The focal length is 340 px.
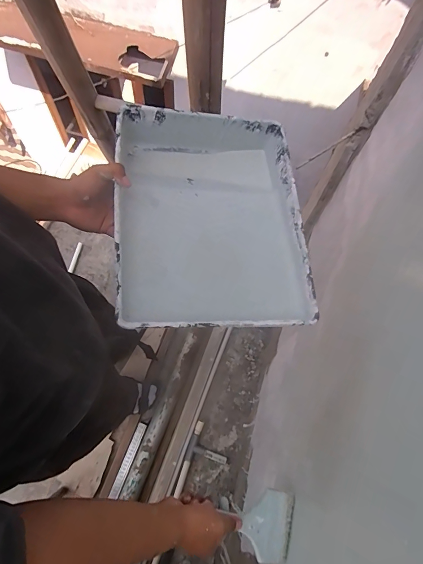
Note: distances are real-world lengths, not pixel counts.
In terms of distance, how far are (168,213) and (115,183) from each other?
0.097 metres

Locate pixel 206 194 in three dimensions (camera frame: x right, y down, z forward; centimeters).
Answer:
(-1.0, -15.0, 56.2)

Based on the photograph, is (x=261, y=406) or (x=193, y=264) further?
(x=261, y=406)

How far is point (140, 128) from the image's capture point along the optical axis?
0.550 meters

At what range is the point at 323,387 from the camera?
2.893ft

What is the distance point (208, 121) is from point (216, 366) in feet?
3.387

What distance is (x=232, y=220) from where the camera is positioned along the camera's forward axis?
0.544m

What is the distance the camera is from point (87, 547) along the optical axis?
364 mm

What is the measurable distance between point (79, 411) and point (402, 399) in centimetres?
73.2

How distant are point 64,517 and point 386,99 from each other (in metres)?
0.908

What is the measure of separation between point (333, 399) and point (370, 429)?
9.5 centimetres

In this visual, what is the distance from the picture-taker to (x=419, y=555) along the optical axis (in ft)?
2.263

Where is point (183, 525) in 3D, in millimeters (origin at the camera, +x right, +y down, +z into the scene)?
(-39, 315, 448)

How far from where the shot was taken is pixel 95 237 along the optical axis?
159.4 centimetres

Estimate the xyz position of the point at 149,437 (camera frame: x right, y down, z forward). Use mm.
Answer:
(-227, 552, 1218)

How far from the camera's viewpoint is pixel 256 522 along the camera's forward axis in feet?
1.841

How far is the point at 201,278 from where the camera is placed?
0.487m

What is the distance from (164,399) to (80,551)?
929 mm

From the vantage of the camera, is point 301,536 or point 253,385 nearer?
point 301,536

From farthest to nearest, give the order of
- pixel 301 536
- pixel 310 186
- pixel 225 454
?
pixel 225 454
pixel 310 186
pixel 301 536

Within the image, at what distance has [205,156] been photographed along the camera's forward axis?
0.620 m

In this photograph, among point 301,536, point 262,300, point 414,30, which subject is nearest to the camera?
point 262,300
